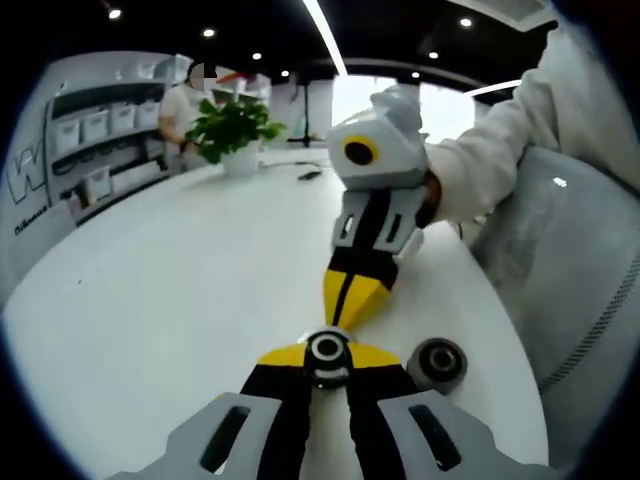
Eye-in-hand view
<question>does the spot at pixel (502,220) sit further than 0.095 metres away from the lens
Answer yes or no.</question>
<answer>yes</answer>
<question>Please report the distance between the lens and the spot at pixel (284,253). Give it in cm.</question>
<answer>around 25.2 centimetres</answer>
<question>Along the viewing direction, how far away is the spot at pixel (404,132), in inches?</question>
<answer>around 5.3 inches</answer>
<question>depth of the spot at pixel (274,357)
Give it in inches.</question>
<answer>around 3.5 inches</answer>
